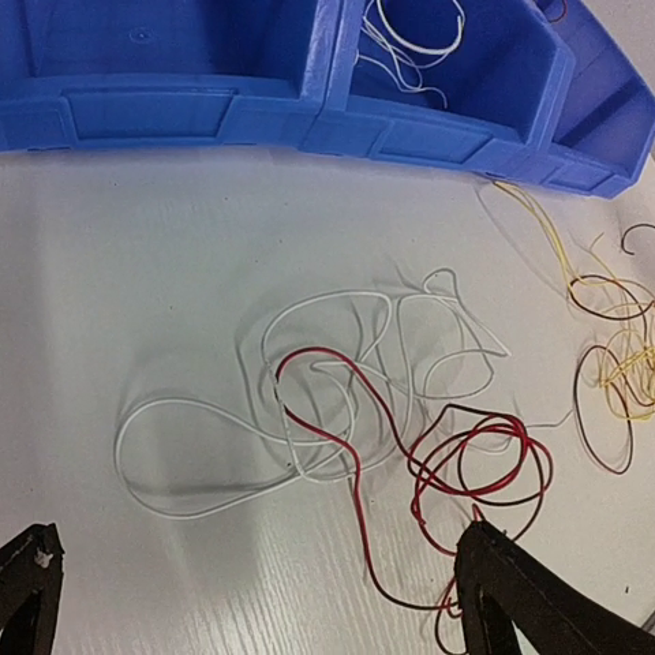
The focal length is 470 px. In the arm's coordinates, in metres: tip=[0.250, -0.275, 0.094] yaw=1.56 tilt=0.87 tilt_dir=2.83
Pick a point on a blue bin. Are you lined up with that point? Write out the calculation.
Blue bin: at (505, 81)
Where the gripper would land if lowered vertically: (187, 530)
Error right in the image ≈ 0.169 m
Error up in the image ≈ 0.244 m
Image right, in the arm's axes = (cos(yaw), sin(yaw)) = (cos(1.56), sin(1.56)) = (0.011, 1.000)
Image up, in the arm's axes = (-sin(yaw), cos(yaw)) = (-1.000, 0.011)
Move = error right · image right + error up · image up = 0.169 · (0.011, 1.000) + 0.244 · (-1.000, 0.011) = (-0.242, 0.172) m
Goal = tip + move = (0.250, -0.275) + (-0.242, 0.172) = (0.008, -0.103) m
Distance to move = √((-0.242)² + 0.172²) = 0.297 m
Lined up (within 0.02 m)? 0.297 ≥ 0.02, so no
